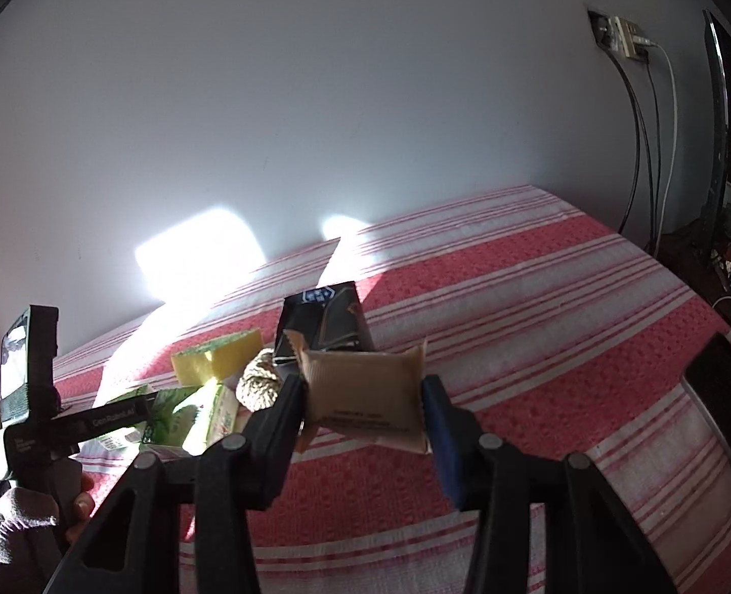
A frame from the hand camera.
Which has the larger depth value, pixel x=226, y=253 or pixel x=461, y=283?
Pixel x=226, y=253
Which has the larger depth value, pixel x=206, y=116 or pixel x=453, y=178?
Pixel x=453, y=178
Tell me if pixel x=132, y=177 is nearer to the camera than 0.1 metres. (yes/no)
No
